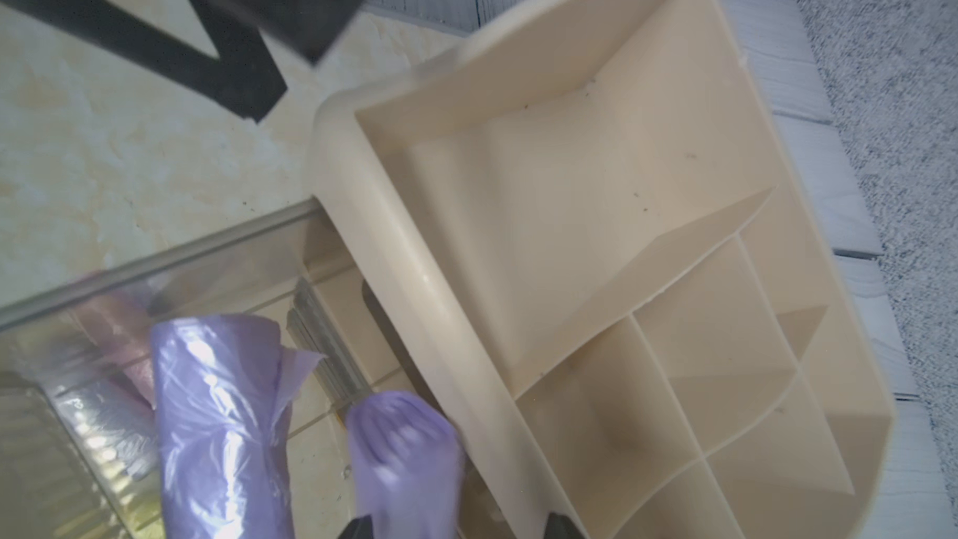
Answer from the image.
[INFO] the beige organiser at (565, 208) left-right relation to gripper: Right
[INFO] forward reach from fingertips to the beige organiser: 89 mm
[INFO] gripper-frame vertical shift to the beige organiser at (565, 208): Up: 62 mm
